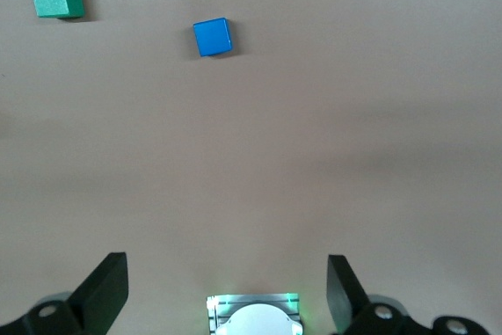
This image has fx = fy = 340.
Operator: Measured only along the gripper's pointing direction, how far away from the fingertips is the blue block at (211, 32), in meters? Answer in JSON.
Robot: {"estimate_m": 0.374}
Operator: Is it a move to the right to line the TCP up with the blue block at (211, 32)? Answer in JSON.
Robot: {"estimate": false}
